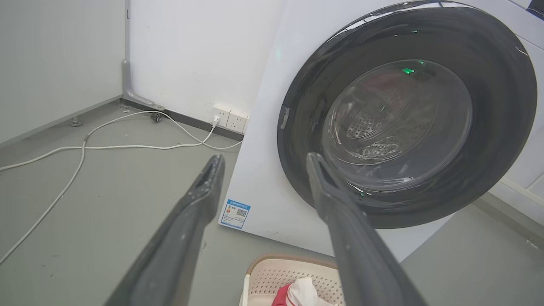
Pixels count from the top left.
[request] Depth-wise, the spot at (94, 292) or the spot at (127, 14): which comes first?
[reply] spot at (94, 292)
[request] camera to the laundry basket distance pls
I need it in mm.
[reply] 526
